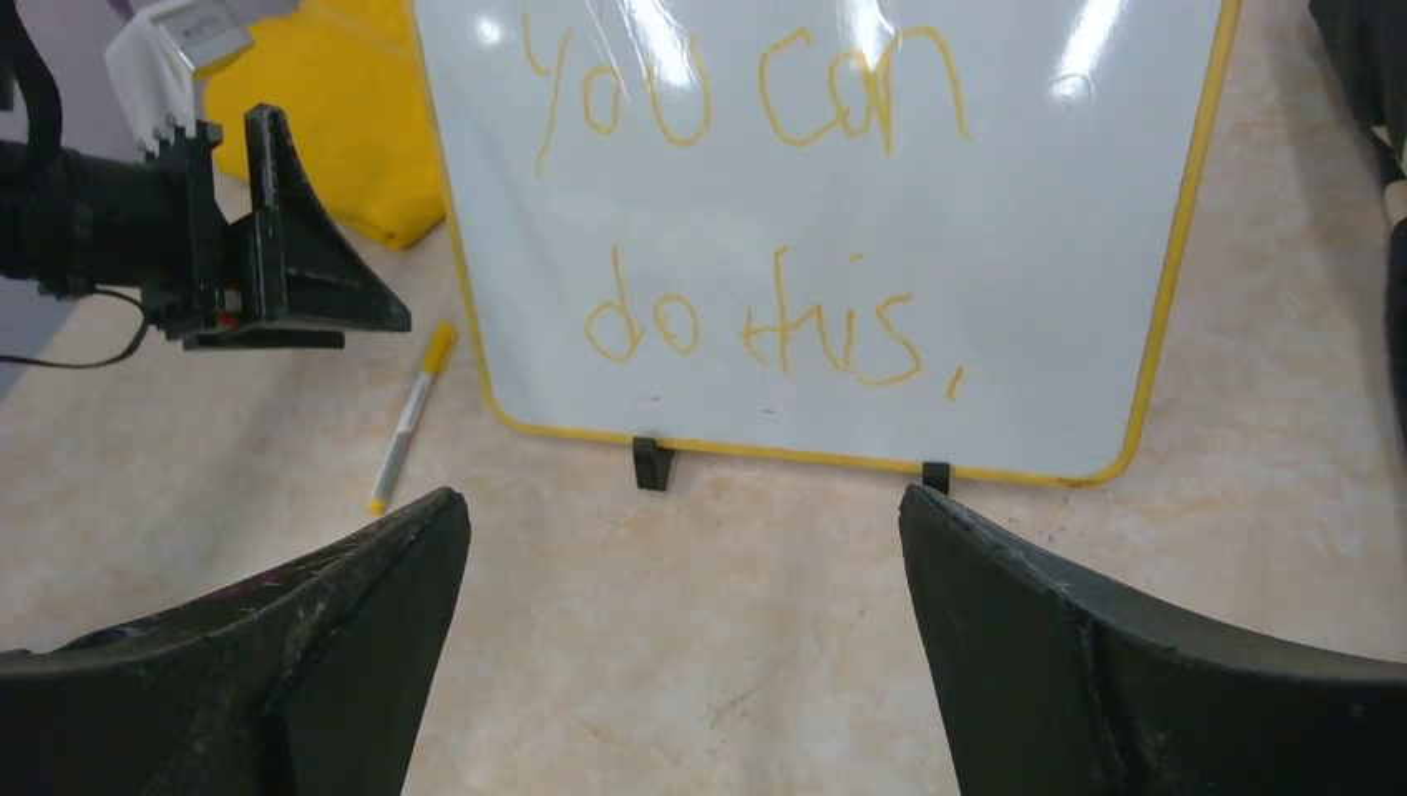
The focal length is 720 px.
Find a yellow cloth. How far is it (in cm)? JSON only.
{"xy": [340, 125], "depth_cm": 58.7}
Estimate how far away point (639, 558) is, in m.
0.405
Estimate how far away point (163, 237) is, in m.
0.315
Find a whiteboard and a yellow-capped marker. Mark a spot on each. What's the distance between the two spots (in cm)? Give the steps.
Whiteboard: at (830, 231), depth ≈ 32.9 cm
Yellow-capped marker: at (412, 420), depth ≈ 47.5 cm
Offset across the image ≈ 26.7 cm
Depth offset = 47.5 - 32.9 = 14.6 cm
Distance = √(offset across the image² + depth offset²) = √(26.7² + 14.6²) = 30.4 cm
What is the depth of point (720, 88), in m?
0.316
